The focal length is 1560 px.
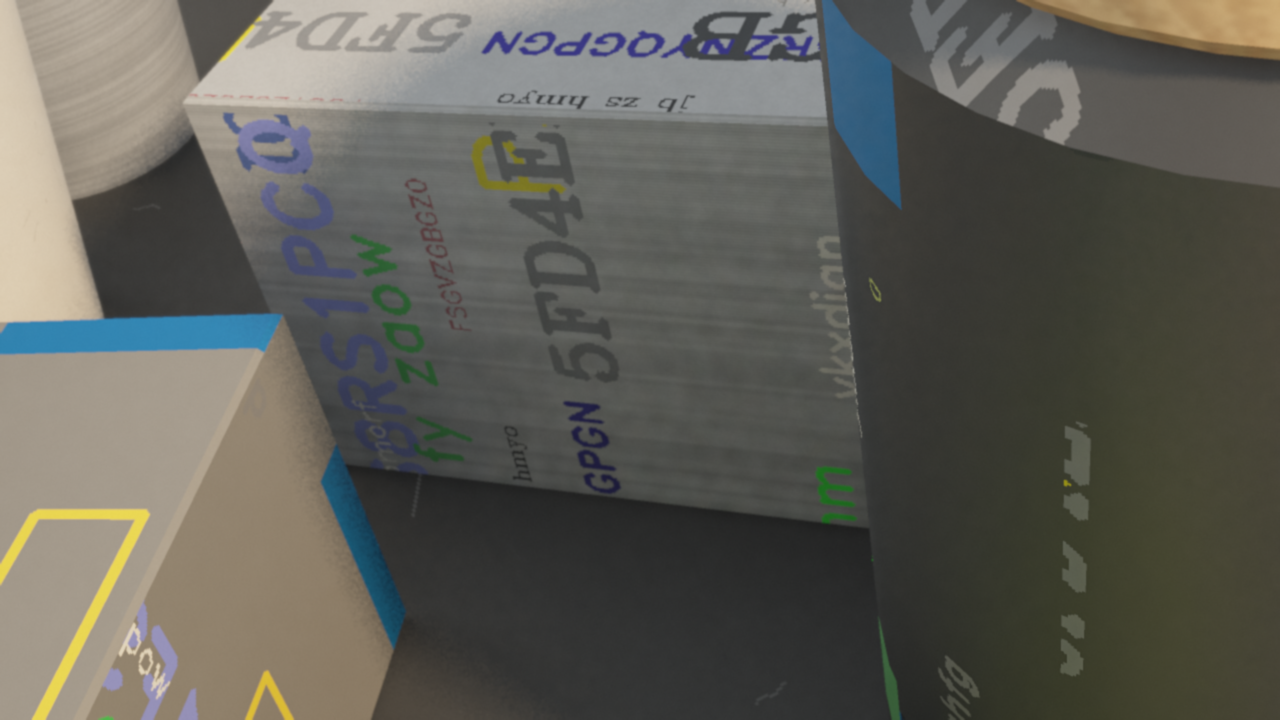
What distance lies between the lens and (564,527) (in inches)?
10.06

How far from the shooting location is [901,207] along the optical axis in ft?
0.371

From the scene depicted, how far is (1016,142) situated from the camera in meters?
0.098

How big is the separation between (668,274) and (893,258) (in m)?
0.103

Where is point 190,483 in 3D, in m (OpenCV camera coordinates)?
(-0.053, 0.015, 0.183)

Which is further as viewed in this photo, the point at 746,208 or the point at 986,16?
the point at 746,208

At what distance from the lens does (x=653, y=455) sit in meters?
0.247

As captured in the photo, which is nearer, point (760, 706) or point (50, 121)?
point (760, 706)

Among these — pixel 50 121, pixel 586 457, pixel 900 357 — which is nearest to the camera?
pixel 900 357

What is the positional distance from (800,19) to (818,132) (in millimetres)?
25

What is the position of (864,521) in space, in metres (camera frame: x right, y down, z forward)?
(0.035, 0.025, 0.243)

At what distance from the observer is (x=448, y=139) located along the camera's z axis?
0.215 m

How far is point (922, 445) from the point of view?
12.8cm

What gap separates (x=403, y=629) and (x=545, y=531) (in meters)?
0.028

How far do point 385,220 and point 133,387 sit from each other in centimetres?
4.8

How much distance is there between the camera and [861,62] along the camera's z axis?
0.360 feet

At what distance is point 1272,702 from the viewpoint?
0.118 m
